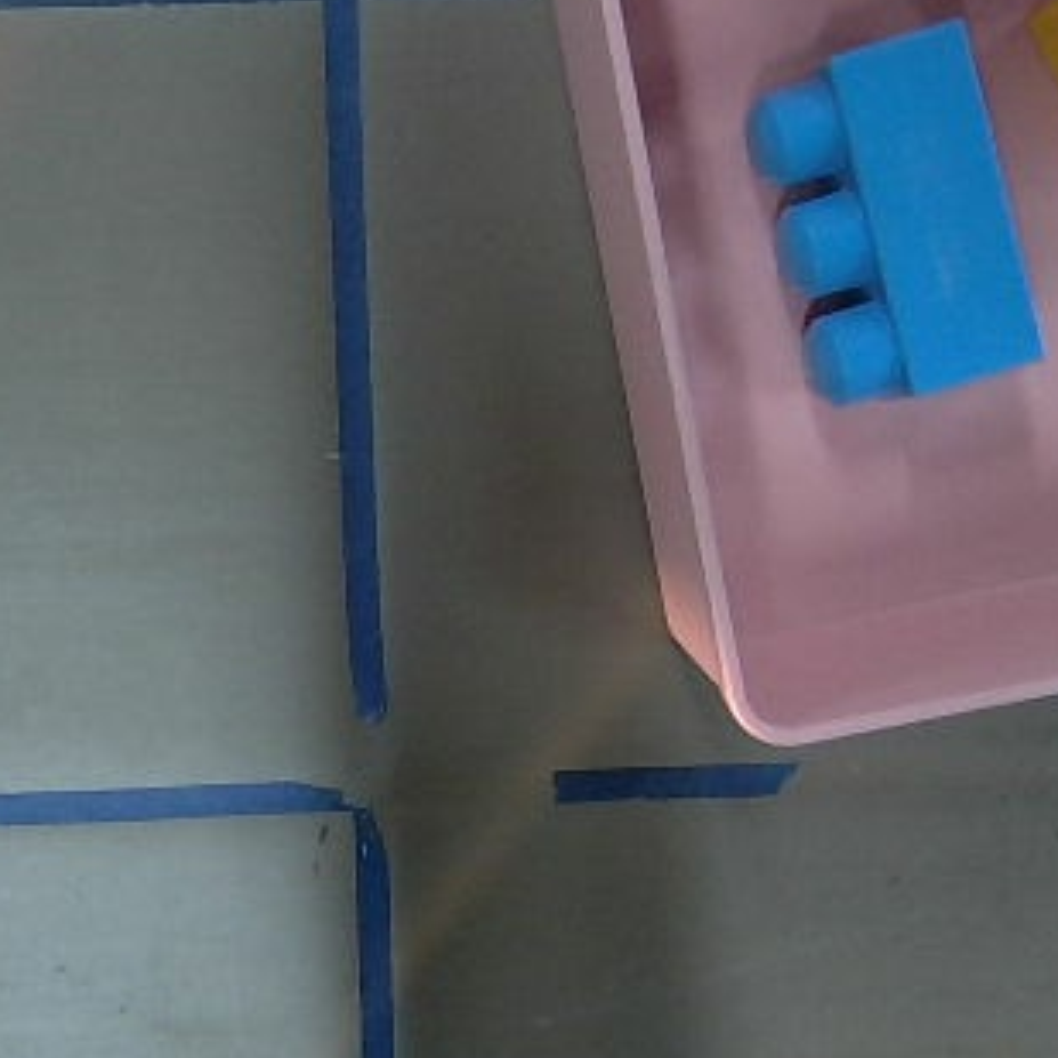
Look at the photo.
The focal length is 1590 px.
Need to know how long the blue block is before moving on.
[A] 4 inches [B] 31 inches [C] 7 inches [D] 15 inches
[A]
